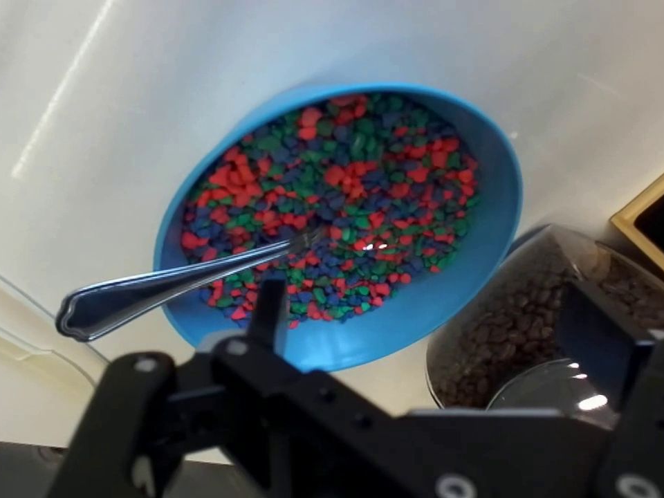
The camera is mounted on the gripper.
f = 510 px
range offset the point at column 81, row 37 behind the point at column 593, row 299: 6 cm
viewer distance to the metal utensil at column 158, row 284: 21 cm
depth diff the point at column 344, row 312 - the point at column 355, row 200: 6 cm
